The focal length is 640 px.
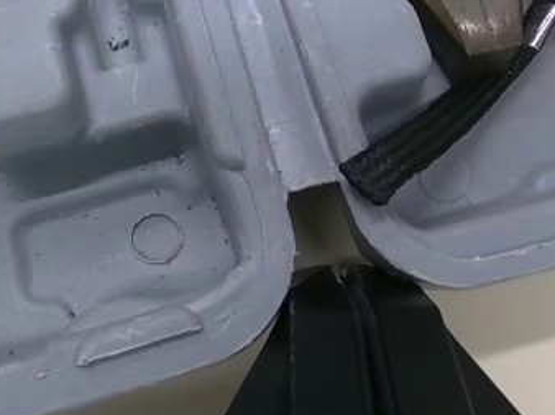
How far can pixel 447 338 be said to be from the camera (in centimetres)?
7.7

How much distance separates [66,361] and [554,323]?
0.08 metres

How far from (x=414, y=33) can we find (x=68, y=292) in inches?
2.60

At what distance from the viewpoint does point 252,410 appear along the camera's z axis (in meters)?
0.07

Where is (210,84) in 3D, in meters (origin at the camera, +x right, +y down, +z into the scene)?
(-0.009, -0.017, 0.088)

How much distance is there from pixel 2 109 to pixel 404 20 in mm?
60

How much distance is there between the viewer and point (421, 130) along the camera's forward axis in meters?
0.09

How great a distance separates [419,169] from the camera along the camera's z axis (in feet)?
0.28

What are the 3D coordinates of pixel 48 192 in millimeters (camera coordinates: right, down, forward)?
(-36, -2, 102)

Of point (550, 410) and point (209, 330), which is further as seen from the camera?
point (550, 410)

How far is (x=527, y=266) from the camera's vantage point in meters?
0.08

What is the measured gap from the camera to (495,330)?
103mm

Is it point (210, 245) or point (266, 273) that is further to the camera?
point (210, 245)

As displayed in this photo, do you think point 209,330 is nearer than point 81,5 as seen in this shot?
Yes

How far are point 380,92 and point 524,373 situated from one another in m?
0.05

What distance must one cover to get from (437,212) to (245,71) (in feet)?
0.13

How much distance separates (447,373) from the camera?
71 millimetres

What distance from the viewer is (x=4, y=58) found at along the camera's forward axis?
3.67 inches

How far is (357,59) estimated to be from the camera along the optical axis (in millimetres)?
94

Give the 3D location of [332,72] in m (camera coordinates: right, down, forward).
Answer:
(0.008, -0.019, 0.092)

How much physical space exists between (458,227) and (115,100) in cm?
5.4
